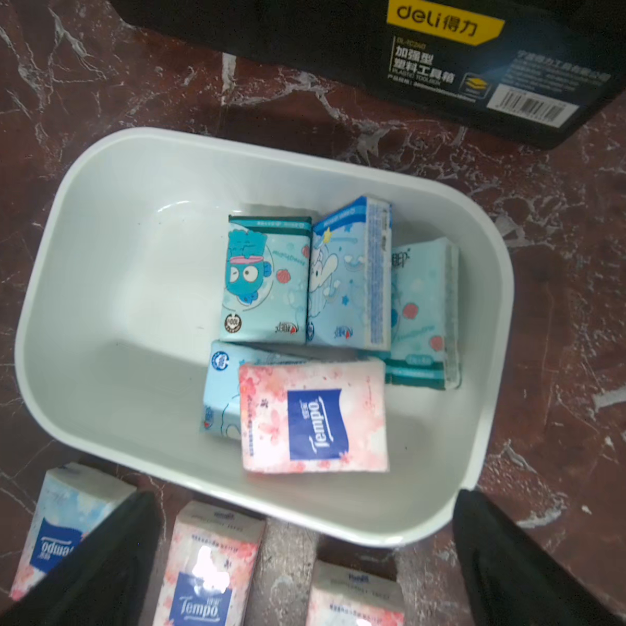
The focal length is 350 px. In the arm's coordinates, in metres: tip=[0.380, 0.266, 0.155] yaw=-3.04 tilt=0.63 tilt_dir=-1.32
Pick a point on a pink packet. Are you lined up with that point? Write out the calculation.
Pink packet: pixel (310, 407)
Going straight down, the gripper lands at: (322, 445)
Error right in the image ~ -0.005 m
Error up in the image ~ 0.018 m
Image right, in the arm's axes = (cos(yaw), sin(yaw)) = (cos(-3.04), sin(-3.04)) = (-0.995, -0.101)
Image up, in the arm's axes = (-sin(yaw), cos(yaw)) = (0.101, -0.995)
Move = error right * image right + error up * image up = -0.005 * (-0.995, -0.101) + 0.018 * (0.101, -0.995) = (0.007, -0.017) m
Target = tip + move = (0.380, 0.266) + (0.007, -0.017) = (0.387, 0.249) m
Length of the move = sqrt(0.007**2 + (-0.017)**2) = 0.018 m
Lined up (within 0.02 m)? 0.018 < 0.02, so yes
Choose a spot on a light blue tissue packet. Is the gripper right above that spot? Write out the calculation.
Light blue tissue packet: pixel (352, 238)
Going straight down, the gripper lands at: (322, 445)
Error right in the image ~ 0.015 m
Error up in the image ~ 0.098 m
Image right, in the arm's axes = (cos(yaw), sin(yaw)) = (cos(-3.04), sin(-3.04)) = (-0.995, -0.101)
Image up, in the arm's axes = (-sin(yaw), cos(yaw)) = (0.101, -0.995)
Move = error right * image right + error up * image up = 0.015 * (-0.995, -0.101) + 0.098 * (0.101, -0.995) = (-0.005, -0.099) m
Target = tip + move = (0.380, 0.266) + (-0.005, -0.099) = (0.375, 0.167) m
Length of the move = sqrt((-0.005)**2 + (-0.099)**2) = 0.099 m
Lined up (within 0.02 m)? 0.099 >= 0.02, so no
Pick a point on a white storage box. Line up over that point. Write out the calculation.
White storage box: pixel (119, 318)
Going straight down, the gripper lands at: (322, 445)
Error right in the image ~ -0.147 m
Error up in the image ~ 0.066 m
Image right, in the arm's axes = (cos(yaw), sin(yaw)) = (cos(-3.04), sin(-3.04)) = (-0.995, -0.101)
Image up, in the arm's axes = (-sin(yaw), cos(yaw)) = (0.101, -0.995)
Move = error right * image right + error up * image up = -0.147 * (-0.995, -0.101) + 0.066 * (0.101, -0.995) = (0.153, -0.051) m
Target = tip + move = (0.380, 0.266) + (0.153, -0.051) = (0.533, 0.215) m
Length of the move = sqrt(0.153**2 + (-0.051)**2) = 0.161 m
Already lined up (within 0.02 m)? 0.161 >= 0.02, so no
